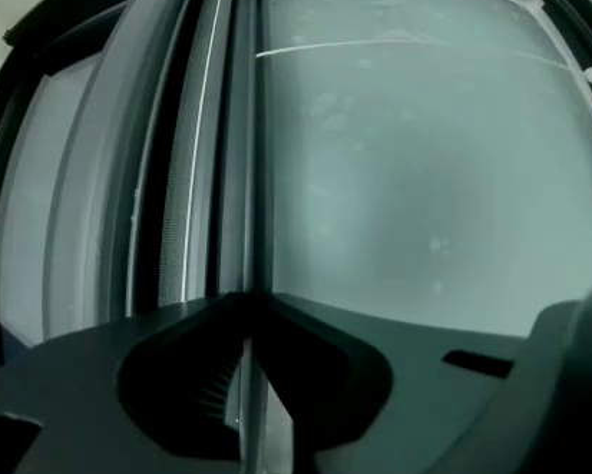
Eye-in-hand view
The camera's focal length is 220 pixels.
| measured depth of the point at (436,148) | 19 centimeters |
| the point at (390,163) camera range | 18 centimeters |
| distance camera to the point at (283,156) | 18 centimeters |
